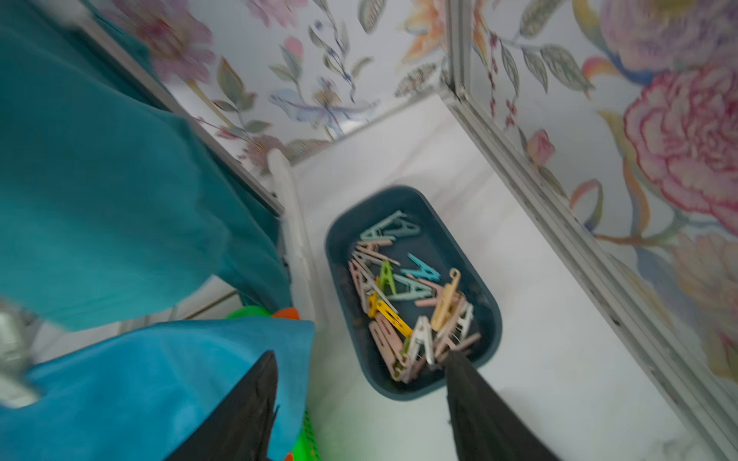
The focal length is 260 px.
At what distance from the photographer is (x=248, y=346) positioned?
0.749 ft

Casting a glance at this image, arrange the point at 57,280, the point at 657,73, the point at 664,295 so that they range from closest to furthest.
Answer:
the point at 57,280 → the point at 657,73 → the point at 664,295

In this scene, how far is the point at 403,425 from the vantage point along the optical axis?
30.9cm

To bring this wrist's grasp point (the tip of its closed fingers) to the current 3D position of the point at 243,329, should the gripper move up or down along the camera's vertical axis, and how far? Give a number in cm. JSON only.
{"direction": "down", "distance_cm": 4.1}

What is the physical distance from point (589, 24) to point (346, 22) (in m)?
0.358

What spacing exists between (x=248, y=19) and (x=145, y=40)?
0.548ft

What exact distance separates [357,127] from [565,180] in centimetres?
42.6

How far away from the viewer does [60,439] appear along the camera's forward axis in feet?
0.599

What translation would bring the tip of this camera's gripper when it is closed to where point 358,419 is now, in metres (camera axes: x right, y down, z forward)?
(-0.003, 0.184, 0.231)

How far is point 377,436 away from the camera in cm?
31.3

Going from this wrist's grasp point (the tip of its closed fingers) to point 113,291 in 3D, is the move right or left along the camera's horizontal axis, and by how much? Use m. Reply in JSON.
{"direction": "left", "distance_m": 0.130}

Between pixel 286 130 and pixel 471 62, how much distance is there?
421mm

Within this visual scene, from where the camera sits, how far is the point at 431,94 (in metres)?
0.576

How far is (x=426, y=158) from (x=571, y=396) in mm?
371

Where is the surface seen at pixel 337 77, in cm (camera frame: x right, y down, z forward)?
(-4.7, -27.8, 53.3)

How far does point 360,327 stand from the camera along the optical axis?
13.19 inches

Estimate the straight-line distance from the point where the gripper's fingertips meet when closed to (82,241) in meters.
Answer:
0.141

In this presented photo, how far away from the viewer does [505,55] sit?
17.03 inches

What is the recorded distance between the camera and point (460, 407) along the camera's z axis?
84mm

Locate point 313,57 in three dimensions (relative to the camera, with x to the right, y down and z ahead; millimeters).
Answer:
(-91, -292, 494)

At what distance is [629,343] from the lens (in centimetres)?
28.1

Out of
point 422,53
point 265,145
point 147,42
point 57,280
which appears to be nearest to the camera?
point 57,280

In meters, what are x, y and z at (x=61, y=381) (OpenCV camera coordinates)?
(-0.210, 0.106, 0.182)

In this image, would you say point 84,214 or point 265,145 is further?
point 265,145

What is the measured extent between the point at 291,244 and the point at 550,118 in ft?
1.457

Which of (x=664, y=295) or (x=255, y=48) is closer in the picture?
(x=664, y=295)
